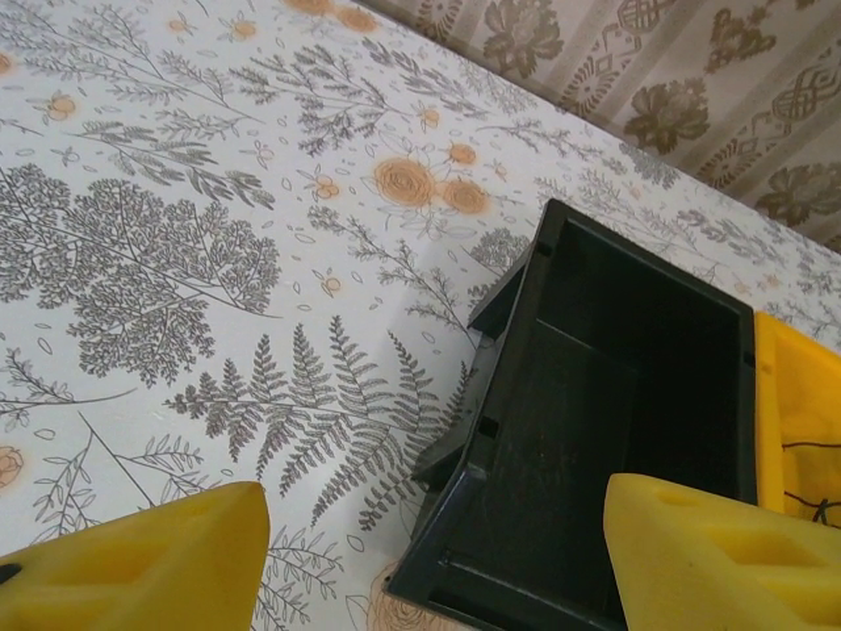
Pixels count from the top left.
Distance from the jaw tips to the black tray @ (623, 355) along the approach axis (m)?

0.194

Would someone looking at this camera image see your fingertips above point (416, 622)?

yes

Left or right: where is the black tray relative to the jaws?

right

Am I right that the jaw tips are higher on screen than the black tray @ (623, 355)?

no

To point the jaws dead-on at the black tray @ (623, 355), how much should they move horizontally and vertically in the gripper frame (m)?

right 0.115, down 0.082

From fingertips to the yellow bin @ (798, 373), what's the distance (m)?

0.260

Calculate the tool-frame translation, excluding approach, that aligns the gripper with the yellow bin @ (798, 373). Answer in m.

right 0.194, down 0.072

